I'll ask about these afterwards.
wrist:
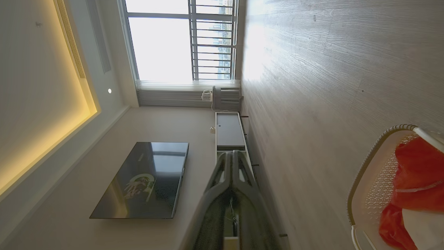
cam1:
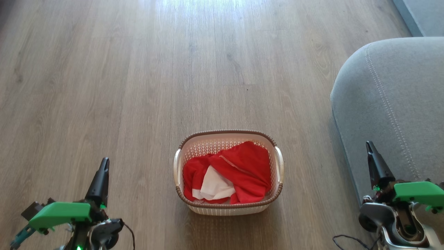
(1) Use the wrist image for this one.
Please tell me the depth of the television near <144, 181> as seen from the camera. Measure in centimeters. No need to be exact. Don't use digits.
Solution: two hundred nineteen centimetres
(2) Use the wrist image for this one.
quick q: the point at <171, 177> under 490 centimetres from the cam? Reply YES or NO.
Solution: YES
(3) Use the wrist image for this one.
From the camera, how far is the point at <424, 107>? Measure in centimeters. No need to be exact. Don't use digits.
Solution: forty-three centimetres
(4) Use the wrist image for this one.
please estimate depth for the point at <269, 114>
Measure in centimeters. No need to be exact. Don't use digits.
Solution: one hundred seventy-seven centimetres
